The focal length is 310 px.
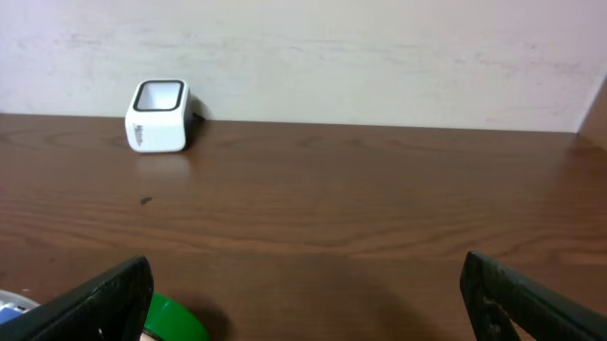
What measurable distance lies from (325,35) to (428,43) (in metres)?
0.178

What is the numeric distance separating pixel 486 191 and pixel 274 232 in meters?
0.304

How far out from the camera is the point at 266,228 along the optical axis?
35.2 cm

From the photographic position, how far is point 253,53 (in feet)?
1.783

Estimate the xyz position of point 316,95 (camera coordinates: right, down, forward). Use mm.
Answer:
(29, -140, 581)

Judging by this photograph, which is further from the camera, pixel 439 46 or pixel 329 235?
pixel 439 46

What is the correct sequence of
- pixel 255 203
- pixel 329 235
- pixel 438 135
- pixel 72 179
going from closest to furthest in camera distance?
pixel 329 235, pixel 255 203, pixel 72 179, pixel 438 135

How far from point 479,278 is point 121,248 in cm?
33.7

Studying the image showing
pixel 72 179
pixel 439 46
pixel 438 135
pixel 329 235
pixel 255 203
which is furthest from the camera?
pixel 438 135

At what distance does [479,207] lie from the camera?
39.7cm

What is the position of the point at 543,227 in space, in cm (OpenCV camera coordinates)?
(29.4, 7.1, 36.8)

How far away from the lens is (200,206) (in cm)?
38.1

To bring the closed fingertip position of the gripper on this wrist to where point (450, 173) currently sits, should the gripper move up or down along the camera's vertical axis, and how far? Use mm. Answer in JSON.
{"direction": "up", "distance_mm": 28}

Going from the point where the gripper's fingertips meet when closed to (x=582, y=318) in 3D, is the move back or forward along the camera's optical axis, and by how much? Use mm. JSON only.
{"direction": "back", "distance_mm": 37}

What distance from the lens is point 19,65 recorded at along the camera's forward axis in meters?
0.563

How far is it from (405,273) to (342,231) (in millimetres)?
80

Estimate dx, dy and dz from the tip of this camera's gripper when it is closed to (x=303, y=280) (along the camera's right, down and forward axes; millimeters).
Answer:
(3, 72, 198)

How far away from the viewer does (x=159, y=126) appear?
18.32 inches

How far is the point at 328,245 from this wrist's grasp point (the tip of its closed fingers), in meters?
0.245

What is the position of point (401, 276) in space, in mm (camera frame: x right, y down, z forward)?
(99, 105, 301)

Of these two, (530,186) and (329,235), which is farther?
(530,186)

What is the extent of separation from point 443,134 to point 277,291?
461mm

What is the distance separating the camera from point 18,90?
58.7cm

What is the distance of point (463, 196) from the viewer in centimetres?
41.9

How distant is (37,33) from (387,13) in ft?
1.984

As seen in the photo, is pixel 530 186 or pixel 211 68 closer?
pixel 530 186

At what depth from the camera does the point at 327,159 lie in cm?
49.1
